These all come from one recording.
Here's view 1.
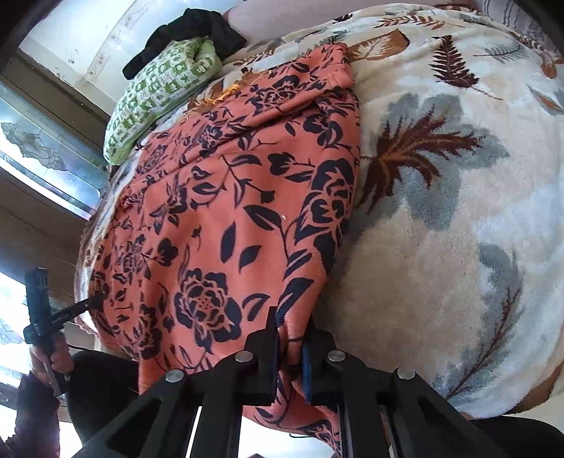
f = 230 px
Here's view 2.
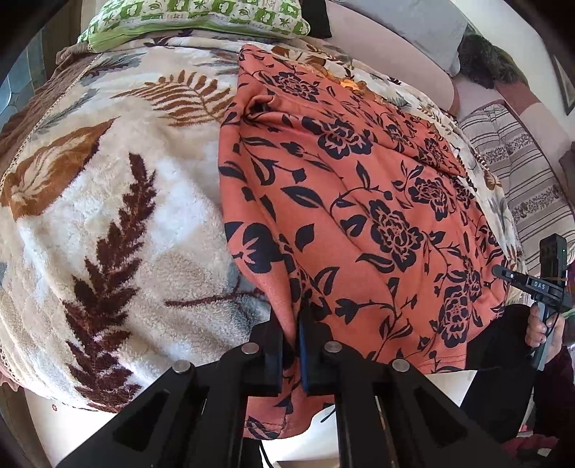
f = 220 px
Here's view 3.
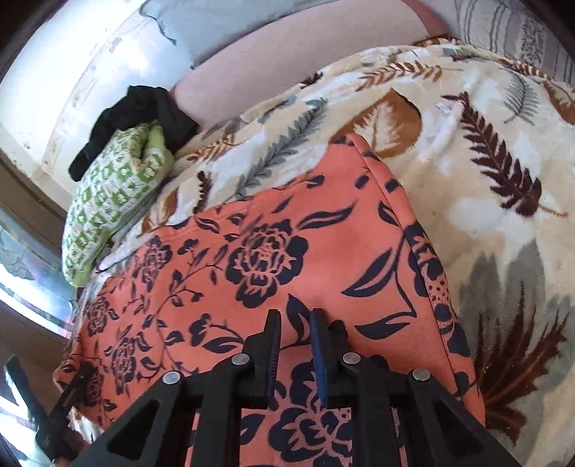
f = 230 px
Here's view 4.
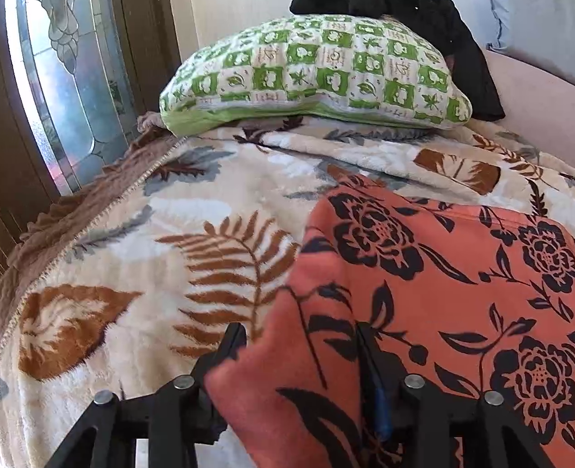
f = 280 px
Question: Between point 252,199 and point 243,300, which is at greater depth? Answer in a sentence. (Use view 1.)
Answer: Point 252,199 is more distant.

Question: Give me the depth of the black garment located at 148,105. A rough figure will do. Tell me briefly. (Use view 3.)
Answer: Approximately 45 centimeters.

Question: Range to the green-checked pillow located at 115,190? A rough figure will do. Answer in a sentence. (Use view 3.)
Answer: I'd say 39 centimeters.

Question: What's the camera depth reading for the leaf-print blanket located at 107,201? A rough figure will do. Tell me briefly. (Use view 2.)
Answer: About 12 centimeters from the camera.

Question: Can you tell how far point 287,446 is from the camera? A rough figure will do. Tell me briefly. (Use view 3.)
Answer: Approximately 8 centimeters.

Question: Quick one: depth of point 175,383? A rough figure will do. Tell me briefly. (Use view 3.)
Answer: Around 5 centimeters.

